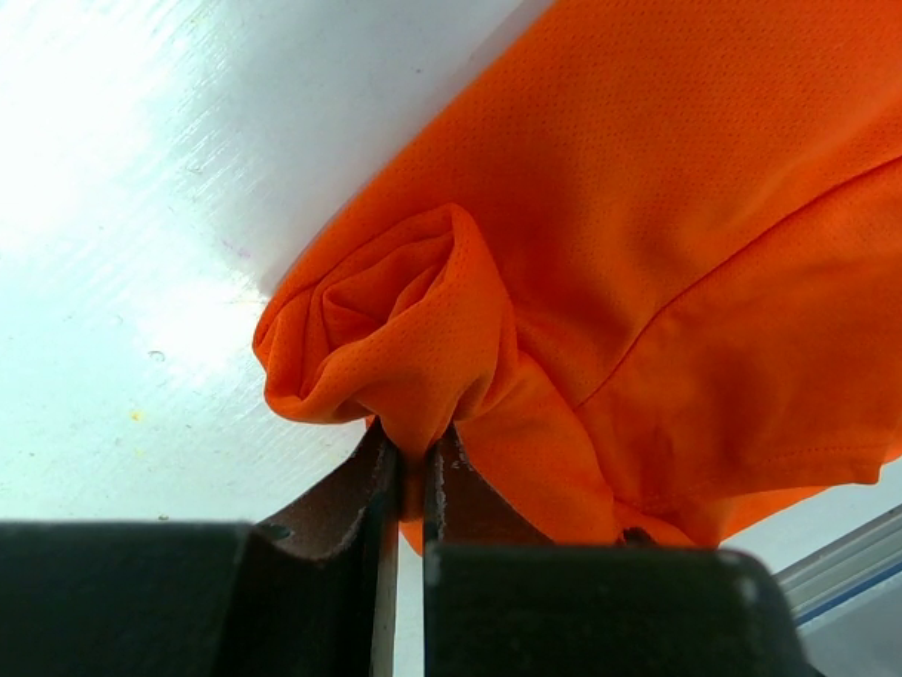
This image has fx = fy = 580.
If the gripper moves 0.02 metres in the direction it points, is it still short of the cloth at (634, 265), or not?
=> yes
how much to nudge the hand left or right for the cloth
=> right 0.056 metres
